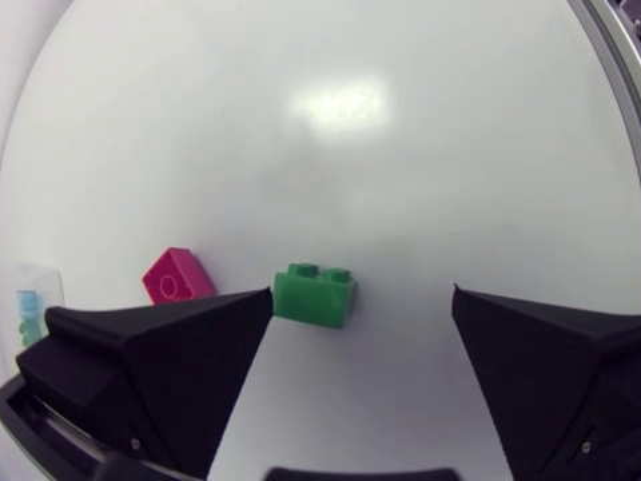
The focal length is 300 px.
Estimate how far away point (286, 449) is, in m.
0.14
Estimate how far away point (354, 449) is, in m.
0.14
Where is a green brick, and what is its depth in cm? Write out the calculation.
Location: (313, 294)
Opposite edges: (275, 287), (351, 301)
Apparent size = √((351 − 275)² + (301 − 287)²) = 77 px
True size ≈ 3.3 cm
Distance from the camera = focal length × true size / apparent size = 300 × 3.3 / 77 = 12.9 cm
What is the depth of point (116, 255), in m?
0.17
